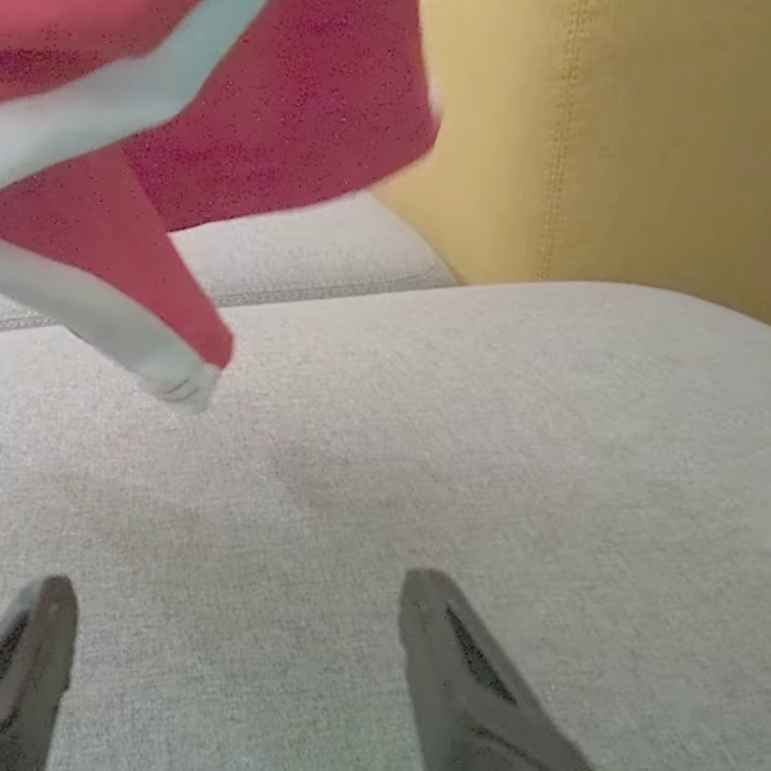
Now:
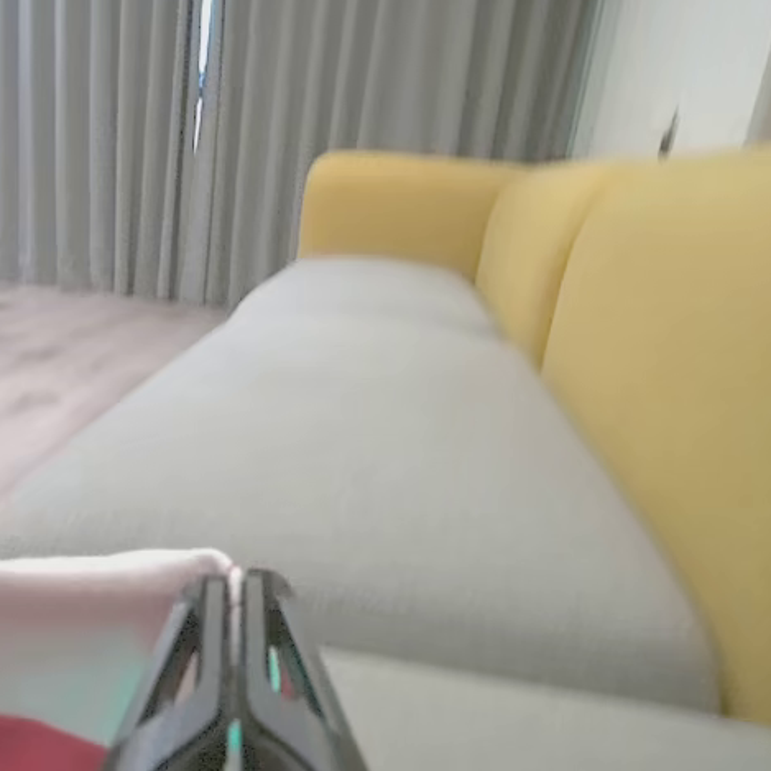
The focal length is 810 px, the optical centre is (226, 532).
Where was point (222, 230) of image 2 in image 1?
out of view
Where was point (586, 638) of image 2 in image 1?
[358, 279]
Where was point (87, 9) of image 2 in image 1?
out of view
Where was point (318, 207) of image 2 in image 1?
hidden
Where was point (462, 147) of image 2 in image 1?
out of view
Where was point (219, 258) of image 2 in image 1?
out of view
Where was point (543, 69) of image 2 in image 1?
out of view
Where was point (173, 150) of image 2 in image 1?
out of view
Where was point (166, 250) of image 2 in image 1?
out of view
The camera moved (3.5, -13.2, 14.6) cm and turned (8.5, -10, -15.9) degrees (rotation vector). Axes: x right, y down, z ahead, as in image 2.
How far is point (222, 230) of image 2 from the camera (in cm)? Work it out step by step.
Same point in image 1: out of view, so can't triangulate
Estimated depth ≈ 360.7 cm
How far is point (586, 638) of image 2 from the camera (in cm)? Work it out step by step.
Same point in image 1: (358, 279)
Lens distortion: small
With the camera's turn undone = (358, 279) rotated by (-8.5, 10, 15.9) degrees = (551, 461)
Disparity in y = 461 - 638 = -177 px
Pixels from centre = 461 - 532 = -71 px
Depth = (focal length × move down - pixels from centre × move ahead) / disparity = (810 × (-13.2) - (-71) × 14.6) / (-177) = (-10692 - (-1036.6)) / (-177) = -9655.4 / (-177) = 54.6 cm
